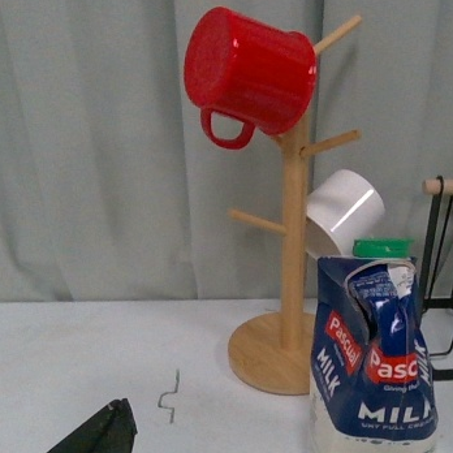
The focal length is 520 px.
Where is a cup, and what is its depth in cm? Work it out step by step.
Position in the image: (250, 72)
Opposite edges: (185, 64), (307, 106)
Size in pixels = √((307 − 185)² + (106 − 64)²) = 129 px
True size ≈ 8.9 cm
Depth = focal length × true size ÷ size in pixels = 520 × 8.9 ÷ 129 = 35.9 cm
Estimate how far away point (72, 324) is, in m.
0.56
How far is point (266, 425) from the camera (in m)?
0.44
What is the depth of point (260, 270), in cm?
58.2
